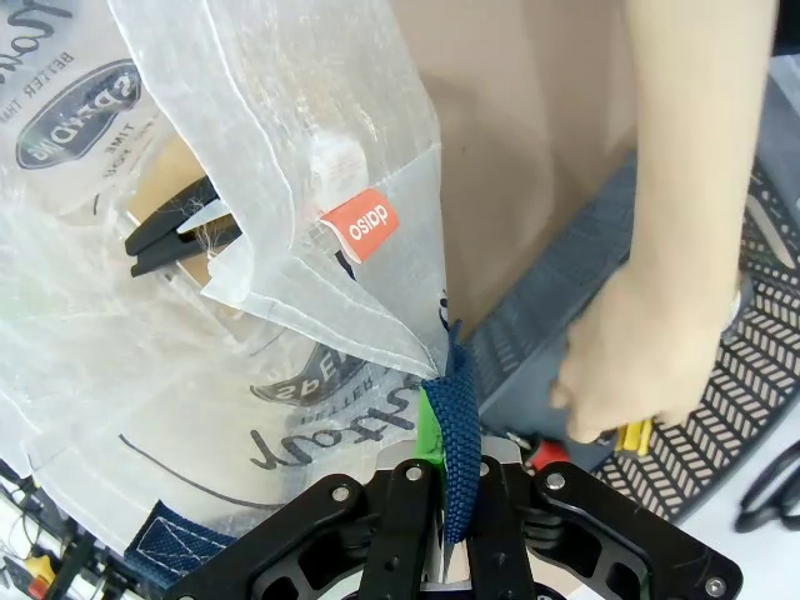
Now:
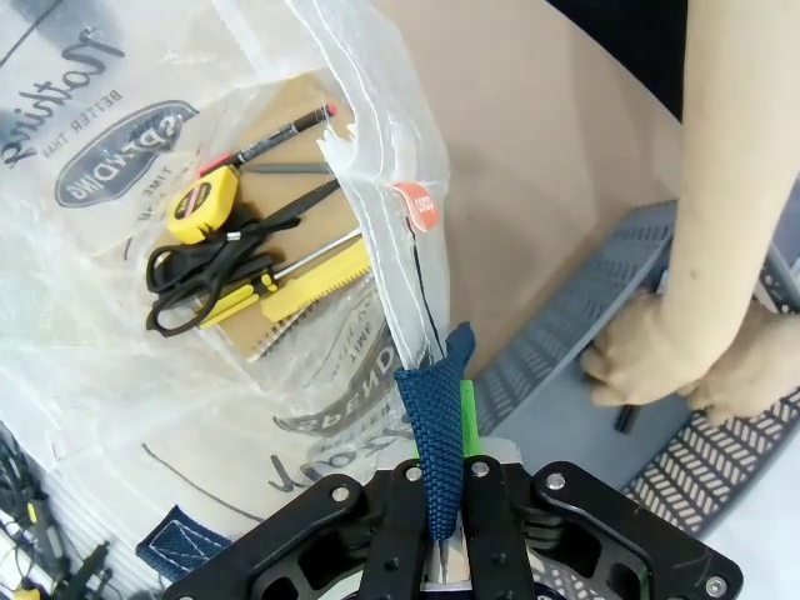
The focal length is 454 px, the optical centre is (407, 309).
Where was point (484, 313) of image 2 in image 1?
[488, 255]
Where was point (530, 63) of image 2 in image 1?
out of view
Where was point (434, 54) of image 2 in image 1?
out of view
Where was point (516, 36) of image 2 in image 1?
out of view
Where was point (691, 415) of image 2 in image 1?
hidden
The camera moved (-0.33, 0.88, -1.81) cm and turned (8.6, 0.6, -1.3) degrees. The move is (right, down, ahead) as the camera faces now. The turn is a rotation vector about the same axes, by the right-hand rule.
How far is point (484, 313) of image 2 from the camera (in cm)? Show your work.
Match in image 1: (488, 255)
Lens distortion: small
With the camera's turn undone = (488, 255) rotated by (-8.6, -0.6, 1.3) degrees = (483, 325)
Parallax in y = 325 - 313 = 12 px
Pixels from centre = 325 - 309 = 16 px
Depth = (focal length * move down - pixels from centre * move ahead) / parallax = (454 * 0.88 - 16 * (-1.81)) / 12 = (399.52 - (-28.96)) / 12 = 428.48 / 12 = 35.7 cm
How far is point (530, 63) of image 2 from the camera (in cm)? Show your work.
Match in image 1: out of view, so can't triangulate
Depth ~ 34.1 cm
